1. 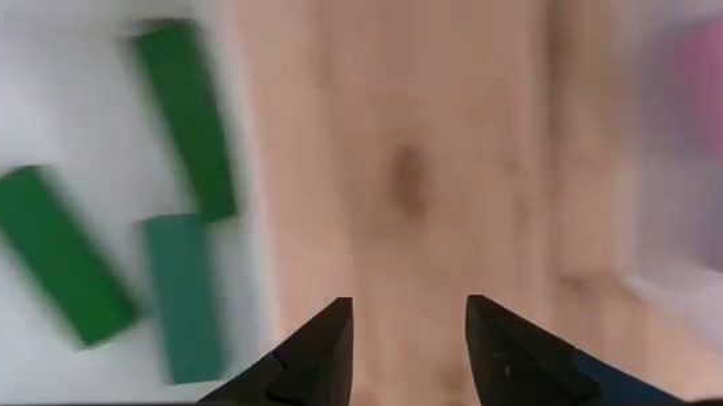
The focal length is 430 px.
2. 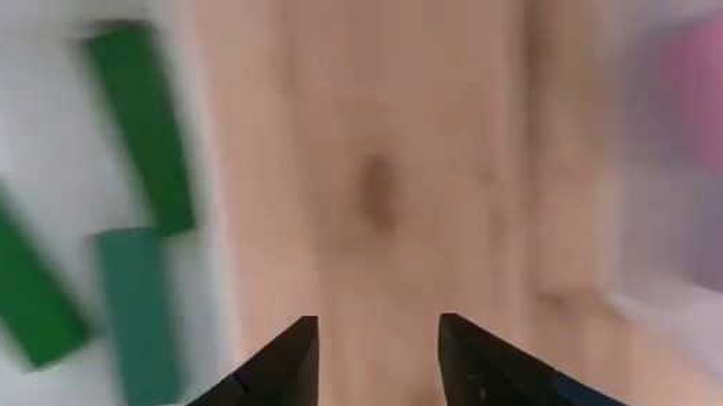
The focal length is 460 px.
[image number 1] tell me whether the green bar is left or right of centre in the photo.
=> left
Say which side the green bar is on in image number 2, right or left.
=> left
